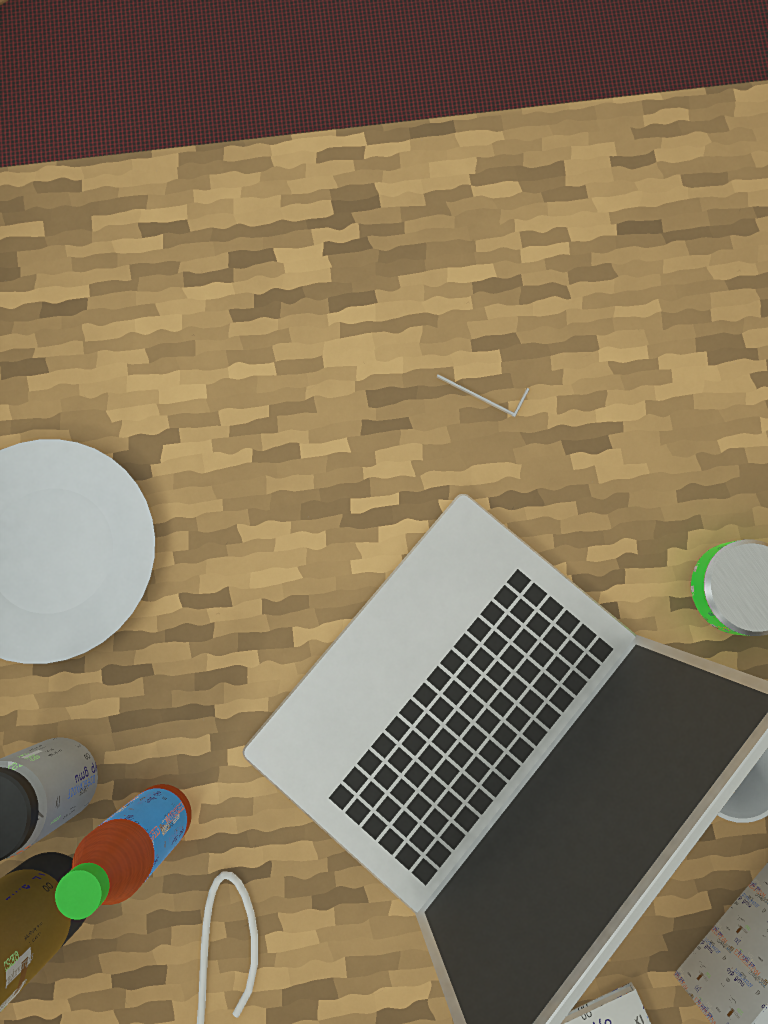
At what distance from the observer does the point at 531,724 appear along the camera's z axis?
0.604 m

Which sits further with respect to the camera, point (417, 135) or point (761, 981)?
point (417, 135)

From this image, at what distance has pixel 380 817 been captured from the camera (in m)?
0.594

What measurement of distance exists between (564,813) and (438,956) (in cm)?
14.6

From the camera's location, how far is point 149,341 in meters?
0.665

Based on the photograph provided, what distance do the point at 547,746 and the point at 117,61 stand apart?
5.684ft

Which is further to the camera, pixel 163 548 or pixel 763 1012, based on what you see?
pixel 163 548

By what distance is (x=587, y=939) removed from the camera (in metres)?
0.422

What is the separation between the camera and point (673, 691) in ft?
1.708

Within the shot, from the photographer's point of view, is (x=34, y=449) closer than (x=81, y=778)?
No

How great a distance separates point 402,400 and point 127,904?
51.6cm

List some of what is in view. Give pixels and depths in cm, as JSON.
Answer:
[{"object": "bottle", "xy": [124, 851], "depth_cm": 47.9}, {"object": "plate", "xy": [68, 549], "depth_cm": 63.4}]

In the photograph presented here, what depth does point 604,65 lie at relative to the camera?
5.094 feet

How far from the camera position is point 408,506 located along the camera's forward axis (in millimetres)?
643

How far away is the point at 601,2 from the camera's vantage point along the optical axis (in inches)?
61.98

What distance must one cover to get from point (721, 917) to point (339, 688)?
0.387 metres

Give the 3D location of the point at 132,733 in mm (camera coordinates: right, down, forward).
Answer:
(-227, 200, 615)

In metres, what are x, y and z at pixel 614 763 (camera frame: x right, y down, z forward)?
(0.175, 0.191, 0.517)
